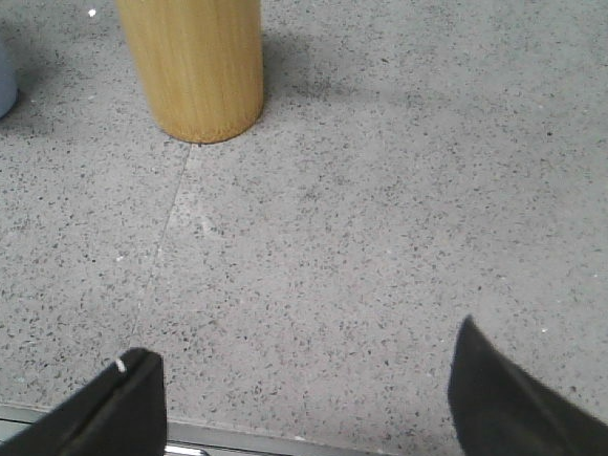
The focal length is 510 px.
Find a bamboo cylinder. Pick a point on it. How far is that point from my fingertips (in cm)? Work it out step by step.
Where the fingertips would meet: at (307, 381), depth: about 11.7 cm
Bamboo cylinder: at (196, 49), depth: about 28.0 cm
Forward = object depth - fingertip depth = 28.0 - 11.7 = 16.3 cm
Right of the fingertips: about -5.6 cm
Down from the fingertips: about -13.4 cm
Distance = sqrt(forward^2 + right^2 + down^2) = sqrt(16.3^2 + (-5.6)^2 + (-13.4)^2) = 21.8 cm
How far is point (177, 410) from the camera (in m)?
0.258
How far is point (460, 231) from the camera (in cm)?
31.0
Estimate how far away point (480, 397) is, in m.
0.098
